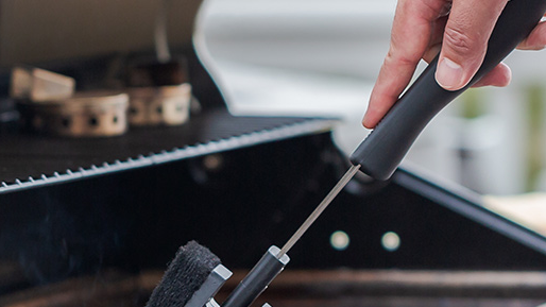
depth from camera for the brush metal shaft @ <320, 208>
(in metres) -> Roughly 1.77 m
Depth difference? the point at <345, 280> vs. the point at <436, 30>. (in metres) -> Roughly 0.36 m
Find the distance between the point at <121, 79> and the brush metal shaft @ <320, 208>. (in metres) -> Roughly 0.50 m
